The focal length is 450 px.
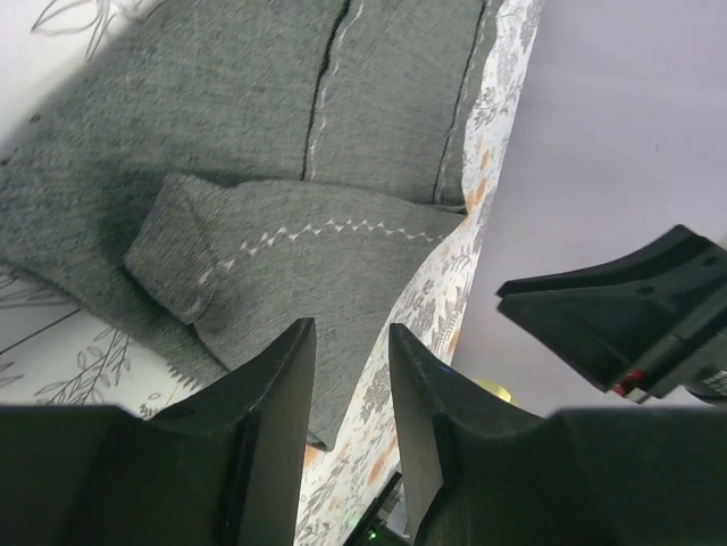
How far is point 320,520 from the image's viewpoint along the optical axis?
393 millimetres

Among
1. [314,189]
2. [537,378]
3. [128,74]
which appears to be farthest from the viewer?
[537,378]

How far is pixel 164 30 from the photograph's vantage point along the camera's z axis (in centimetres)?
11.8

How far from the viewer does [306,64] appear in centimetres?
17.2

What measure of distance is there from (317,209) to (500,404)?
140mm

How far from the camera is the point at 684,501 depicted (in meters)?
0.03

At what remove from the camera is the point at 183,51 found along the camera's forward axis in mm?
124

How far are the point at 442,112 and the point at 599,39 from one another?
0.984 feet

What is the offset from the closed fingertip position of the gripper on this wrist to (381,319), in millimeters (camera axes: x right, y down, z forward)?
(20, 12, 166)

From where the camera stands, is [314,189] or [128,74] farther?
[314,189]

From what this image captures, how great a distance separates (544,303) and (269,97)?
0.20 meters

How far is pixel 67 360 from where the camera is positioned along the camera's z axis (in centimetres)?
13.3

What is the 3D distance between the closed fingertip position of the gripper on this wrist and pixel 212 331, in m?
0.05

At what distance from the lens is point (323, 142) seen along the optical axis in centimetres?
20.3

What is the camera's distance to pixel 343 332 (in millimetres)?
269

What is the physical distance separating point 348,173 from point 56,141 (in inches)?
5.83

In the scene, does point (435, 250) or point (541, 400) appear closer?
point (435, 250)

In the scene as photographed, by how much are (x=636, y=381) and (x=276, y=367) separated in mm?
255

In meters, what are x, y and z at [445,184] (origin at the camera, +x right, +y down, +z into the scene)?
(0.073, -0.074, 0.356)

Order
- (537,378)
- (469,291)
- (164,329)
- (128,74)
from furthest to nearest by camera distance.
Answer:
(537,378)
(469,291)
(164,329)
(128,74)

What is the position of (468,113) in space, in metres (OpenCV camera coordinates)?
(0.090, -0.130, 0.352)

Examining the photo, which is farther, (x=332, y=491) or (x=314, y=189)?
(x=332, y=491)

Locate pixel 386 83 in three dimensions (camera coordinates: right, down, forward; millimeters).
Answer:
(17, -103, 238)

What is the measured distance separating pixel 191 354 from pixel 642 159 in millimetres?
534

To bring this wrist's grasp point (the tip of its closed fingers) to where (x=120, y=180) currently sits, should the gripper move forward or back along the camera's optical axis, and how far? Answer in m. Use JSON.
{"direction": "back", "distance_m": 0.028}

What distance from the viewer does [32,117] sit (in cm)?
10.5

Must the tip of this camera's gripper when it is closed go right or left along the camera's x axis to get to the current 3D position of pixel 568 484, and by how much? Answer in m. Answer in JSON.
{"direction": "right", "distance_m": 0.016}
